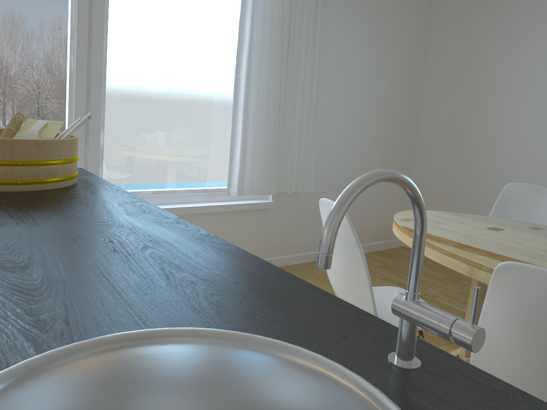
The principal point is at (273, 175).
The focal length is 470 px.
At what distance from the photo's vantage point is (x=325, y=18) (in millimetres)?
3672

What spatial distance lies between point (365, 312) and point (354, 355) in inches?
4.9

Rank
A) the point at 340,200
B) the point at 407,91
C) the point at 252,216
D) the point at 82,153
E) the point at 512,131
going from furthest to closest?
the point at 407,91, the point at 512,131, the point at 252,216, the point at 82,153, the point at 340,200

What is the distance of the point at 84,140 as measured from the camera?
9.15 feet

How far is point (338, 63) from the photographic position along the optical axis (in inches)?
151

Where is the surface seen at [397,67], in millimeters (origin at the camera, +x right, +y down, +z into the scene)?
(1120, -971, 4262)

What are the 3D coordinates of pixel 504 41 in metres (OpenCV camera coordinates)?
(1.90, -1.10, 3.89)

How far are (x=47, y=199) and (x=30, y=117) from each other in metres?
1.70

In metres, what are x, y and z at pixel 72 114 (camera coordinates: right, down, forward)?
(-1.17, -0.35, 2.74)

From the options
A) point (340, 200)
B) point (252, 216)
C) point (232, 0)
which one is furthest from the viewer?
point (252, 216)

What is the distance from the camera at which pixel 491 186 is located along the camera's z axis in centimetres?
400

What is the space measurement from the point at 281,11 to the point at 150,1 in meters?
0.90

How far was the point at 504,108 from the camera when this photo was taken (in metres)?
3.90

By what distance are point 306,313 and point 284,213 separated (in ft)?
10.2

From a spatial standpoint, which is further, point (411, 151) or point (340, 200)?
point (411, 151)

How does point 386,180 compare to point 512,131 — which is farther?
point 512,131

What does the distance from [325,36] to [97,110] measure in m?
1.84

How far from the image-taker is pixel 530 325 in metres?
1.16

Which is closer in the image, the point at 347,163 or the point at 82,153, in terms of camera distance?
the point at 82,153

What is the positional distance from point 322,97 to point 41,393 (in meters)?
3.48

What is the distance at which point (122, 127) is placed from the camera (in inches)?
116

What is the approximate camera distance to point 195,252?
845mm

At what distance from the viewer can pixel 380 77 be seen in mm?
4143
